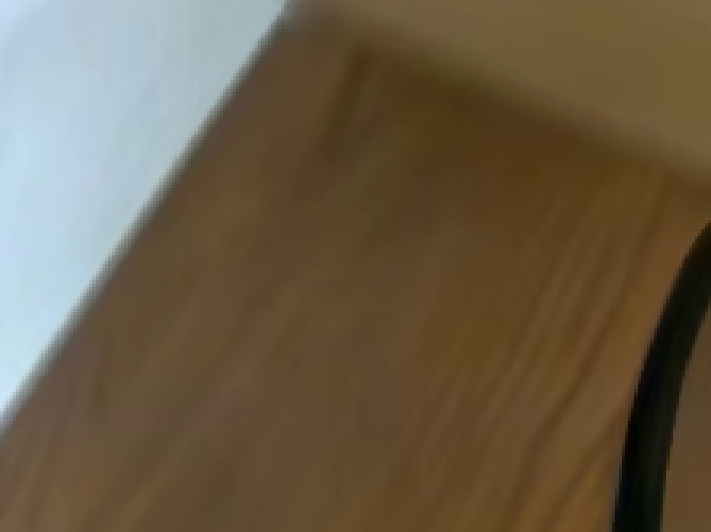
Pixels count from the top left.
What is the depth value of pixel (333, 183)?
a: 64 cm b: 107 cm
a: 64 cm
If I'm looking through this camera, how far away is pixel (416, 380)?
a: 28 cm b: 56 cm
b: 56 cm
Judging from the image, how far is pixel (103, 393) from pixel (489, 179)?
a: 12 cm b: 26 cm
b: 26 cm
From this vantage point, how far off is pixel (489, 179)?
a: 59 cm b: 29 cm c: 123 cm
a: 59 cm
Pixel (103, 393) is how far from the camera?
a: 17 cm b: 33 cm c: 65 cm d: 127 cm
c: 65 cm
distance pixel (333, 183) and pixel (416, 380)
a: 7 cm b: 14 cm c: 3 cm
b: 14 cm
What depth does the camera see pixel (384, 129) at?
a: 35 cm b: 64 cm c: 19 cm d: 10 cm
b: 64 cm
